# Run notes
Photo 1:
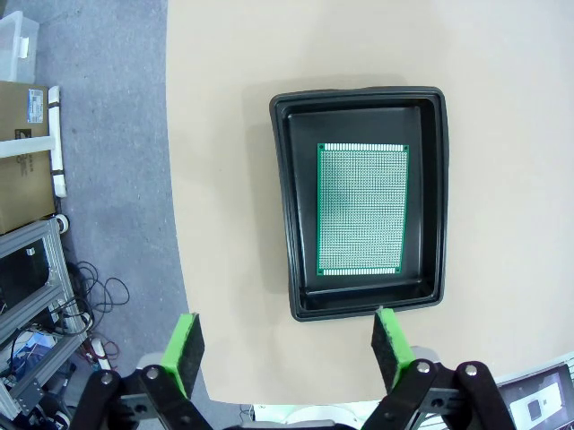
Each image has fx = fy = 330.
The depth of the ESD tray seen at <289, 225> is 254 millimetres.
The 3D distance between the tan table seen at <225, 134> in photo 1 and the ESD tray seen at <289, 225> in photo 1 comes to 94 millimetres.
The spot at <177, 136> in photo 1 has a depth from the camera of 267 millimetres.
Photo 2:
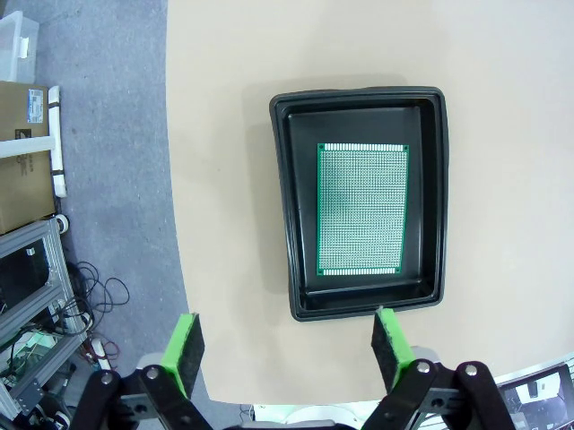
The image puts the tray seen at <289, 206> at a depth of 251 millimetres.
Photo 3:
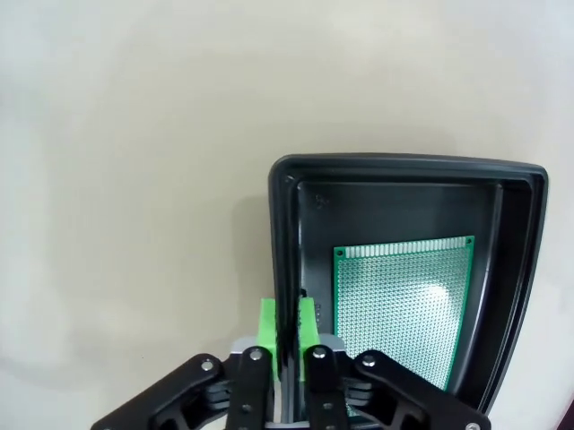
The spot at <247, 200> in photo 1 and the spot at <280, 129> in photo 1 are 75 millimetres apart.
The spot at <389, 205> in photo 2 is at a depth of 275 millimetres.
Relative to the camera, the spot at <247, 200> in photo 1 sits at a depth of 280 millimetres.
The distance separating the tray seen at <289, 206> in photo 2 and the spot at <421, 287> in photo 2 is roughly 148 millimetres.
